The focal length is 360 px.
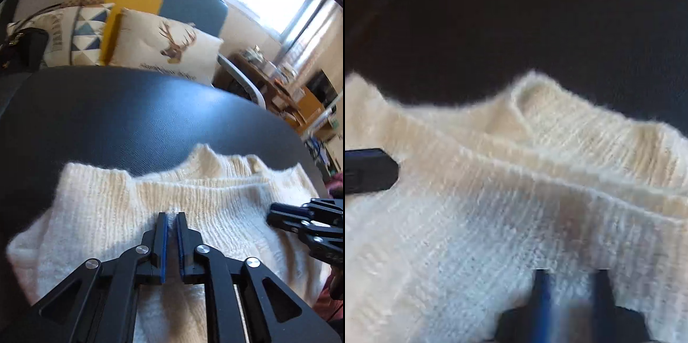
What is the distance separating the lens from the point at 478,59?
238 mm

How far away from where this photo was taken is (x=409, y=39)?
28.0 cm

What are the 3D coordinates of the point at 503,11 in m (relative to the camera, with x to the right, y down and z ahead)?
(-0.013, -0.124, 0.265)

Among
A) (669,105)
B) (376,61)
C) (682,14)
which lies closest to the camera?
(669,105)

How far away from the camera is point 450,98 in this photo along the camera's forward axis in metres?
0.223

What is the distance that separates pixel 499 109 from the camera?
0.203 meters

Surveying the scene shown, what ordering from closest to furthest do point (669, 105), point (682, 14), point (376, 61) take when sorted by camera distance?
point (669, 105)
point (682, 14)
point (376, 61)

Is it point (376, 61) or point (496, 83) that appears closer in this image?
point (496, 83)

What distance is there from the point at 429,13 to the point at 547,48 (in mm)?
137

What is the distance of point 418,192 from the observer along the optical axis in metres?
0.187

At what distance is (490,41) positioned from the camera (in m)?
0.247

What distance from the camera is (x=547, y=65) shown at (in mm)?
217

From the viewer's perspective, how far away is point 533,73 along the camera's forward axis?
21.6 centimetres

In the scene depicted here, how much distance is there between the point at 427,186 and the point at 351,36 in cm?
23.3

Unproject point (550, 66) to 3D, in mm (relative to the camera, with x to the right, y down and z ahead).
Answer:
(20, -64, 215)

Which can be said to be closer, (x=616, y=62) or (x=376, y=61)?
(x=616, y=62)

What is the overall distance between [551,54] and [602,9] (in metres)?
0.059

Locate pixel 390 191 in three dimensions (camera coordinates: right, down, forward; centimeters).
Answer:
(-6.9, 1.1, 19.1)

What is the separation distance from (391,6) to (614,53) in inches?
9.71

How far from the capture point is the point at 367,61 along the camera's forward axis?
0.285 metres

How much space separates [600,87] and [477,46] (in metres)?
0.099

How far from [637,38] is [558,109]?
78 millimetres
